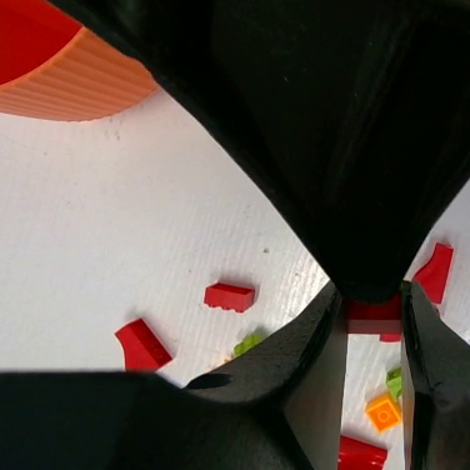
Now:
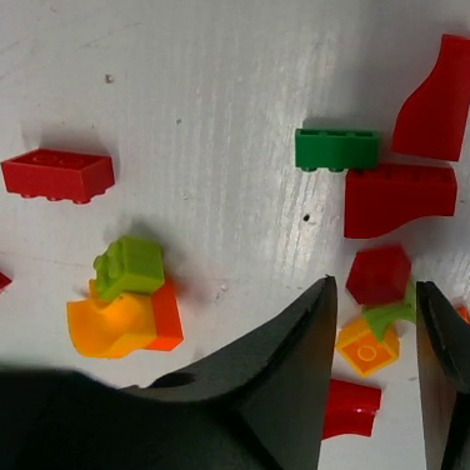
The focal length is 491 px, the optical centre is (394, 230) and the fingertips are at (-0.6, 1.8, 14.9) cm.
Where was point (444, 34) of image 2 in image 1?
[436, 243]
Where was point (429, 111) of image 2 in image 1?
[428, 278]
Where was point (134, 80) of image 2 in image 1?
[278, 252]
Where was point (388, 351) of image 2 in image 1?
[395, 415]
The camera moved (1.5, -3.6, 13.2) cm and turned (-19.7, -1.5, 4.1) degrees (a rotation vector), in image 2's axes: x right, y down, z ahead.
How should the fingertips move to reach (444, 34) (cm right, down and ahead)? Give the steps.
Same point in image 1: (436, 243)
Lens distortion: small
Without the rotation = (436, 243) rotated by (19.7, 1.5, -4.1) degrees = (446, 65)
Disparity in y = 65 - 34 = 31 px
Pixels from centre = 65 - 230 = -165 px
Depth = (focal length * move down - pixels from centre * move ahead) / disparity = (491 * (-3.6) - (-165) * 13.2) / 31 = (-1767.6 - (-2178)) / 31 = 410.4 / 31 = 13.2 cm
Right of the camera = (x - centre x) * depth / focal length = (444 - 394) * 13.2 / 491 = 1.3 cm
Down from the camera = (y - centre y) * depth / focal length = (34 - 230) * 13.2 / 491 = -5.3 cm
Offset = (right, down, depth) - fingertips = (1.3, -5.3, 13.2) - (-0.6, 1.8, 14.9) = (1.9, -7.1, -1.7) cm
Would closing now pinch that exact spot? no
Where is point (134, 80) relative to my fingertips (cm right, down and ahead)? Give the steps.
Same point in image 1: (278, 252)
Lens distortion: small
Without the rotation = (278, 252) rotated by (19.7, 1.5, -4.1) degrees = (283, 87)
Disparity in x = 283 - 134 = 149 px
Pixels from centre = 283 - 394 = -111 px
Depth = (focal length * move right - pixels from centre * move ahead) / disparity = (491 * 1.5 - (-111) * 13.2) / 149 = (736.5 - (-1465.2)) / 149 = 2201.7 / 149 = 14.8 cm
Right of the camera = (x - centre x) * depth / focal length = (134 - 394) * 14.8 / 491 = -7.8 cm
Down from the camera = (y - centre y) * depth / focal length = (80 - 230) * 14.8 / 491 = -4.5 cm
Offset = (right, down, depth) - fingertips = (-7.8, -4.5, 14.8) - (-0.6, 1.8, 14.9) = (-7.2, -6.3, -0.1) cm
Would closing now pinch that exact spot? no
